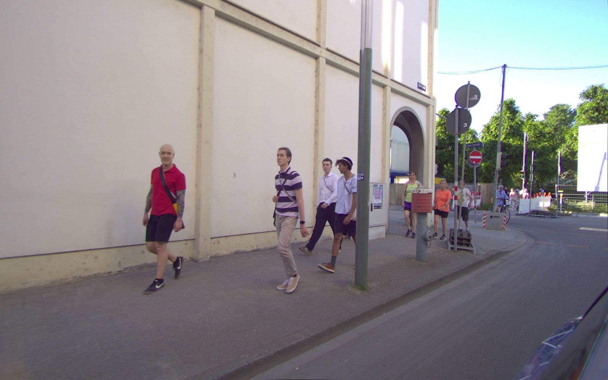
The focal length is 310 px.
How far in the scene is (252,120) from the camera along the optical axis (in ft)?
19.6

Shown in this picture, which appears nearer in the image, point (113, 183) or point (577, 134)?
point (113, 183)

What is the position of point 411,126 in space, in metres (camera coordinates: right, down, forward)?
(3.95, -2.06, 11.17)

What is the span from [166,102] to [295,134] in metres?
2.71

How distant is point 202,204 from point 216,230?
0.54 metres

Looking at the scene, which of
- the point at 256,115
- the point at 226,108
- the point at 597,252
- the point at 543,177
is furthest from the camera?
the point at 543,177

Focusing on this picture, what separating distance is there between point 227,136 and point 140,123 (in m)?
1.44

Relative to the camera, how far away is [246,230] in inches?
231

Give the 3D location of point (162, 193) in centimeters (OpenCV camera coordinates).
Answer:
(-176, 8, 404)

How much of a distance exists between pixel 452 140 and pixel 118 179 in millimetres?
38484

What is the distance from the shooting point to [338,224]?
5.17 m

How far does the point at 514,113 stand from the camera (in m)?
31.1

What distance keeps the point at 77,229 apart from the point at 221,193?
7.05 feet

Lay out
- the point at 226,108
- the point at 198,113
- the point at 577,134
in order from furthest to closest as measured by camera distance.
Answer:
1. the point at 577,134
2. the point at 226,108
3. the point at 198,113

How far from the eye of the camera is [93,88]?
4.21 m

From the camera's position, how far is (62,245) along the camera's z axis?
3987mm

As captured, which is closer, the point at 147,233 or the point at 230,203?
the point at 147,233

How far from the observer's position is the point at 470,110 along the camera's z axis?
24.1 feet

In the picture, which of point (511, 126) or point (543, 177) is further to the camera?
point (543, 177)

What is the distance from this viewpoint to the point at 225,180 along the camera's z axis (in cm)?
561

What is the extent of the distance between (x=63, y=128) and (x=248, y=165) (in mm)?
2829

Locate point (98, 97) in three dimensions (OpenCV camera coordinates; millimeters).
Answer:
(-2731, -1163, 4255)

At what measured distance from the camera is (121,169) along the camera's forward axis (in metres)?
4.46
